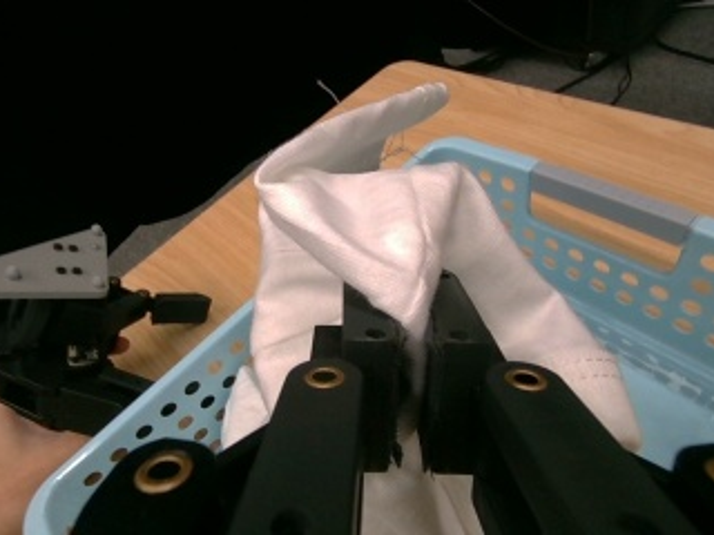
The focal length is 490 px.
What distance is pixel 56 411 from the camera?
0.243 m

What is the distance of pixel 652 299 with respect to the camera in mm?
248

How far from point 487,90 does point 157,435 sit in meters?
0.396

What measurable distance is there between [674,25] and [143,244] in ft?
5.612

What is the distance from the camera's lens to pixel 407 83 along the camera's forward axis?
0.499 meters

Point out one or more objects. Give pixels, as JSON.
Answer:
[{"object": "white cloth", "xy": [382, 239]}]

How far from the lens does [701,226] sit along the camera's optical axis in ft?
0.687

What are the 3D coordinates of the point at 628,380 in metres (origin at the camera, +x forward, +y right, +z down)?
(0.256, 0.143, 0.059)

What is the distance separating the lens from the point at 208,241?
422 mm

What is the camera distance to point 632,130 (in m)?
0.371

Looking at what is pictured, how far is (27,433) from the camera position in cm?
25.4

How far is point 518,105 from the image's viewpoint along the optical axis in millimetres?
426

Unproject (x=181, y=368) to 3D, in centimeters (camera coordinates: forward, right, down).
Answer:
(23.4, -8.5, 4.9)

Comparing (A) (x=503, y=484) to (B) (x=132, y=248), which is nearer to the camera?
(A) (x=503, y=484)

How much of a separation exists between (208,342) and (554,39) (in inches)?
54.77

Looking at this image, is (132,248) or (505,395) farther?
(132,248)

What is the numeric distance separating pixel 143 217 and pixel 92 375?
1.103m

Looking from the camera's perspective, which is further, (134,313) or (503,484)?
(134,313)
